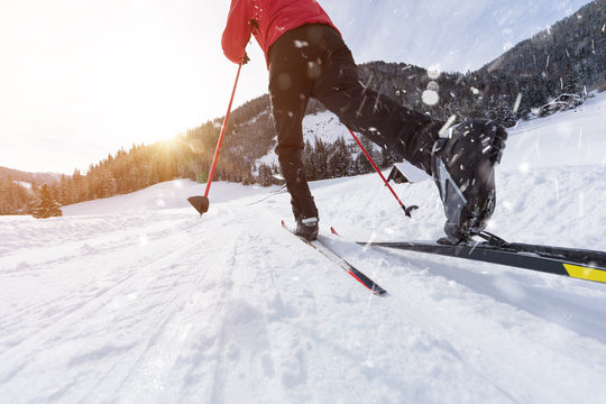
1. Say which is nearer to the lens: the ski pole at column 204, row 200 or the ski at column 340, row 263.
ski
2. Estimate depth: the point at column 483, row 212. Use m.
1.49
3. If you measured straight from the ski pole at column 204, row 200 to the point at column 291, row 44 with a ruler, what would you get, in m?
1.22
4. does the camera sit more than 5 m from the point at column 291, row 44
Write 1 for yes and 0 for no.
0
